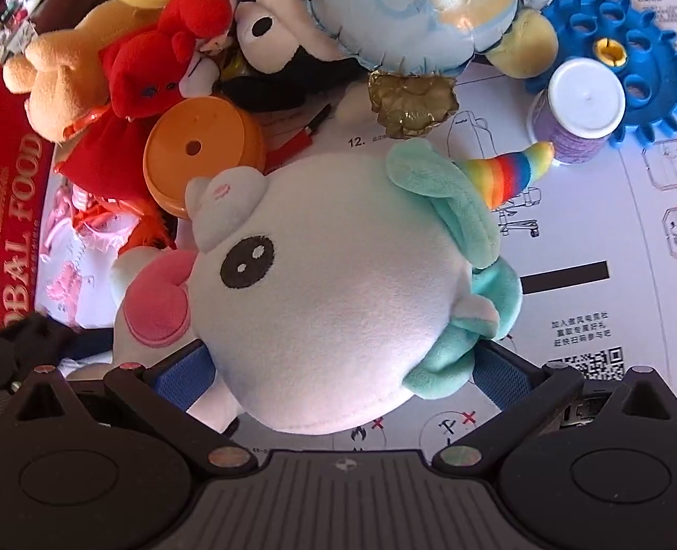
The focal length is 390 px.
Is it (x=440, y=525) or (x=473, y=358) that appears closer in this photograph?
(x=440, y=525)

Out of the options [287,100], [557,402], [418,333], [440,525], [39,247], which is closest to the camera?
[440,525]

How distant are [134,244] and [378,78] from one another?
0.213 m

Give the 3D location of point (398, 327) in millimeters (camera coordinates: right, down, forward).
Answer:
(19, 17, 125)

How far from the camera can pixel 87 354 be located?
0.683 ft

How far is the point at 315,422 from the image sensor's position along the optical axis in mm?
134

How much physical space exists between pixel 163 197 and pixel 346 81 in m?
0.148

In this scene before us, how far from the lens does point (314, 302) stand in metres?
0.127

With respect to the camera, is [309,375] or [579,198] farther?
[579,198]

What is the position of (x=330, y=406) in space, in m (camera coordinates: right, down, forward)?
(-0.003, 0.045, 0.130)

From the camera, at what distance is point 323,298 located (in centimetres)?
12.7

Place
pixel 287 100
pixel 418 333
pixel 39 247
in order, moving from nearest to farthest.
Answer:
pixel 418 333
pixel 287 100
pixel 39 247

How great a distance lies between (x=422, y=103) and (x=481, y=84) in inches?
3.02

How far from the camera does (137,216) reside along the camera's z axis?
0.309m

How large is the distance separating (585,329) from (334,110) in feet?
0.678

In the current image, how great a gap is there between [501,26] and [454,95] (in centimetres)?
4.2

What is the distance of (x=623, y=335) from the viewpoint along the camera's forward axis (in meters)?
0.163

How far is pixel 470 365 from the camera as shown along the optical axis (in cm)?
13.2

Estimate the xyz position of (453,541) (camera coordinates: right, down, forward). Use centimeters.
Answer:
(1.4, 3.5, 4.1)

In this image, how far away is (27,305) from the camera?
391 millimetres

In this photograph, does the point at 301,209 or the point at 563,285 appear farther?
the point at 563,285

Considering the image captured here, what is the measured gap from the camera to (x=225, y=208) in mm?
152

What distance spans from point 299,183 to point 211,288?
0.052 metres
